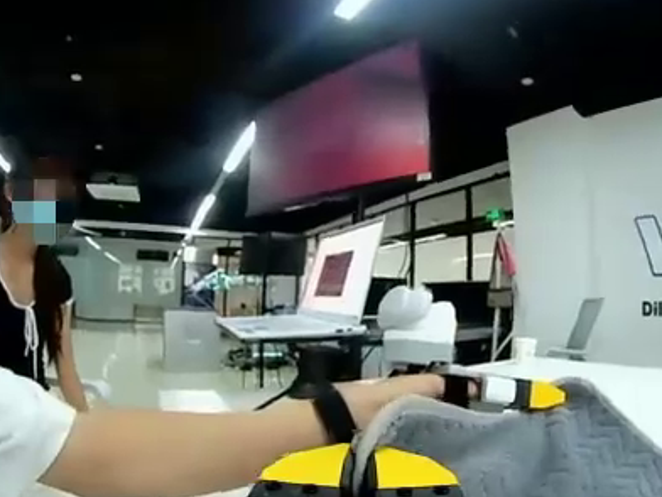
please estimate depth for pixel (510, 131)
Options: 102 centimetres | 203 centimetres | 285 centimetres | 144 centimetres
285 centimetres
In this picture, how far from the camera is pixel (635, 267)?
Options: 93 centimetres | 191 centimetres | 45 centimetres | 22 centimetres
191 centimetres
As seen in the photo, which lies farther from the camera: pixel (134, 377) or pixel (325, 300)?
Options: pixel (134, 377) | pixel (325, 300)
pixel (134, 377)
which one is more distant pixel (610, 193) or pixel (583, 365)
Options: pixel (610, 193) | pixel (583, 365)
pixel (610, 193)
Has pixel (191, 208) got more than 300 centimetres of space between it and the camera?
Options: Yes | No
Yes
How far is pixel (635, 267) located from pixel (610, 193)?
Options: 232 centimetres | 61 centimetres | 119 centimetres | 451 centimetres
61 centimetres
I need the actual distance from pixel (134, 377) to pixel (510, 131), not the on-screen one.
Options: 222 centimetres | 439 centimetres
439 centimetres
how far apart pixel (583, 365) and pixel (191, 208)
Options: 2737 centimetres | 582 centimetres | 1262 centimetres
582 centimetres
